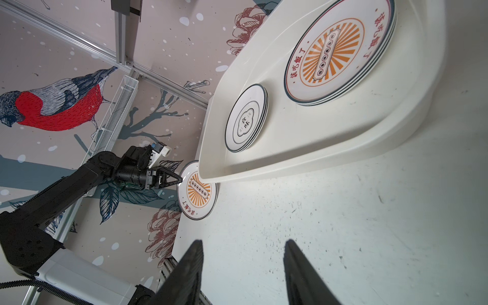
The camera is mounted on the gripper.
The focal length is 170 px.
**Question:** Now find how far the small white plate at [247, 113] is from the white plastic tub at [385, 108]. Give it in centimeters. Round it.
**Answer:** about 31 cm

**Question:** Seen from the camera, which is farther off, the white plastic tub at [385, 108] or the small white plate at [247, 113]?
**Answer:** the small white plate

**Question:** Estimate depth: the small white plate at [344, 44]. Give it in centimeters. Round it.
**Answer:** about 28 cm

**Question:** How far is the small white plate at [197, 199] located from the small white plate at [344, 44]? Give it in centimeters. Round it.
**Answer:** about 54 cm

